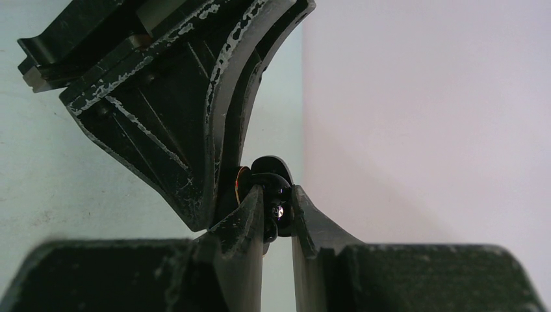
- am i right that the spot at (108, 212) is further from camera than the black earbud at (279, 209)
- Yes
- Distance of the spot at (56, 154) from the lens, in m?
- 0.266 m
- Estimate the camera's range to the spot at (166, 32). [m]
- 0.090 m
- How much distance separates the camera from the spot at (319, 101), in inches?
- 30.2 in
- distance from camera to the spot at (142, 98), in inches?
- 4.5 in
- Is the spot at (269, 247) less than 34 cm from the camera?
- No
